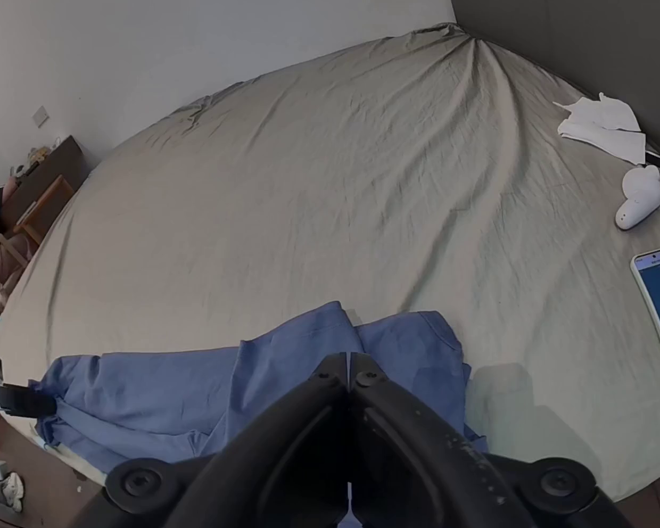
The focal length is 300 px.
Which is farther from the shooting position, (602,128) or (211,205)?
(211,205)

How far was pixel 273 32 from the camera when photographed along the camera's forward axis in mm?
1038

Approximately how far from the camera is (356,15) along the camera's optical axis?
97.5cm

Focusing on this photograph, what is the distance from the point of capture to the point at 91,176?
1233 mm

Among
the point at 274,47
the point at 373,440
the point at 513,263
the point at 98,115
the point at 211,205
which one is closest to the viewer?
the point at 373,440

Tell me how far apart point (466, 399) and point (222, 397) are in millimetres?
241

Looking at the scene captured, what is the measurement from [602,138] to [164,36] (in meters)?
1.64

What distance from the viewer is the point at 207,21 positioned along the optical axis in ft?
3.19

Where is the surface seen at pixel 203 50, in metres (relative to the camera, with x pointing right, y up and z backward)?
(-0.613, 0.955, -1.080)

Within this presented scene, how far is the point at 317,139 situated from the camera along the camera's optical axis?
0.59 metres

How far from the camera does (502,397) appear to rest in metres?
0.22

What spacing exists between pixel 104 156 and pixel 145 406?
188.1 cm

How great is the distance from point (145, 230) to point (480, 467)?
72.2cm

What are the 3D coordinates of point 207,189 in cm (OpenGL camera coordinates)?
(-26.9, 15.5, -61.2)

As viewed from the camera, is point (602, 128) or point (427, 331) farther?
point (602, 128)

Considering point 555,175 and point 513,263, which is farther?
point 555,175

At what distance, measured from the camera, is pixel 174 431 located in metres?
0.28

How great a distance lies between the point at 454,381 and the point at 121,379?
1.409ft

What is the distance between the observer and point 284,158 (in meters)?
0.58

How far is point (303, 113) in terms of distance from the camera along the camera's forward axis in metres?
0.71

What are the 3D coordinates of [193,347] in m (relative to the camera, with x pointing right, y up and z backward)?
(-0.178, -0.112, -0.364)

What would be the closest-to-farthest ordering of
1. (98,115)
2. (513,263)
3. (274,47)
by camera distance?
(513,263), (274,47), (98,115)

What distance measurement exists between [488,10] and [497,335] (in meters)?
0.99
